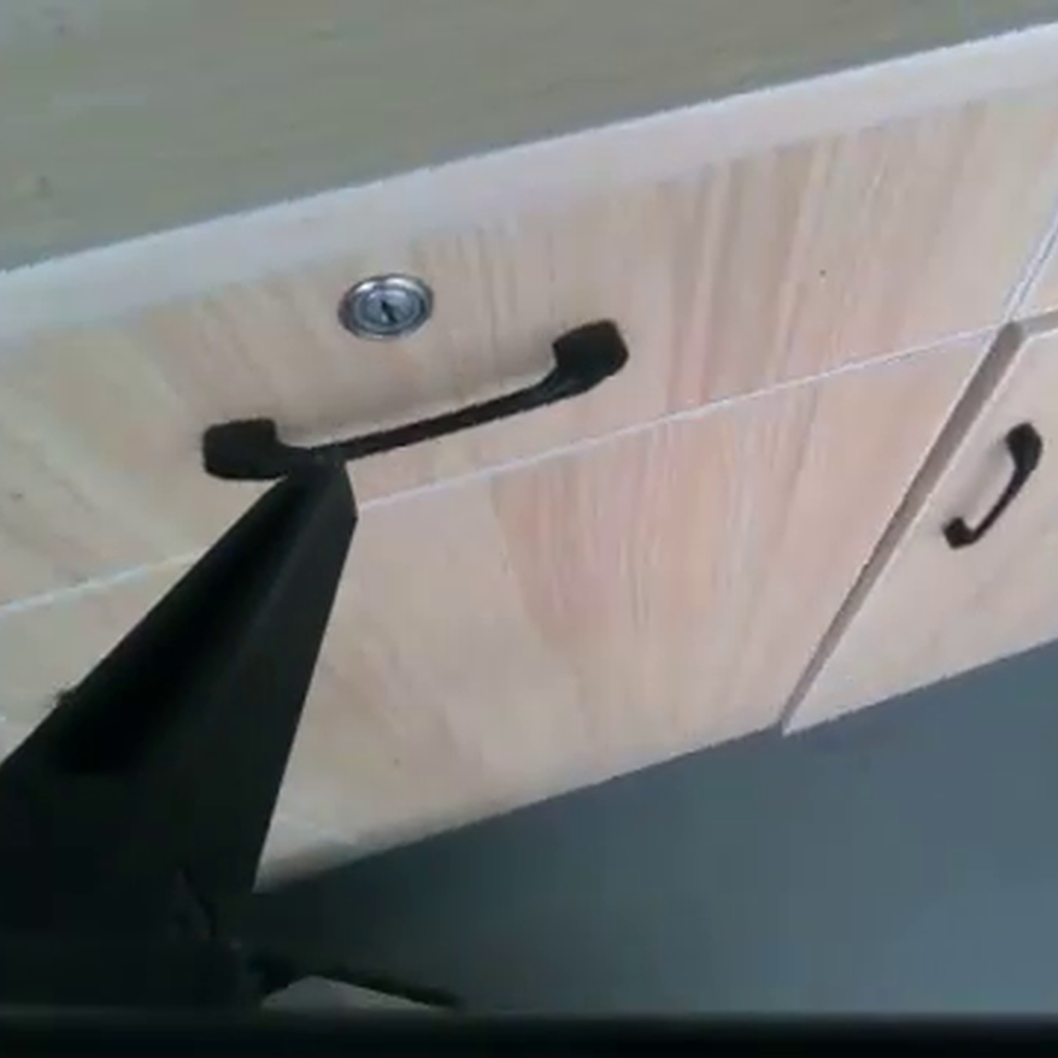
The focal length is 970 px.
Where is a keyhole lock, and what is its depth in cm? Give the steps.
Location: (386, 307)
Endpoints: (339, 307), (430, 307)
Size in pixels = 430 - 339 = 91 px
Actual size: about 2.3 cm
Distance from the camera = focal length * actual size / size in pixels = 970 * 2.3 / 91 = 24.5 cm
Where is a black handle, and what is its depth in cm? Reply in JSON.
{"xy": [242, 451], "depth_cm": 27.5}
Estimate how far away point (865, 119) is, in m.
0.26
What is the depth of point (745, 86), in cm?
23.1
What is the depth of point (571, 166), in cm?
23.3
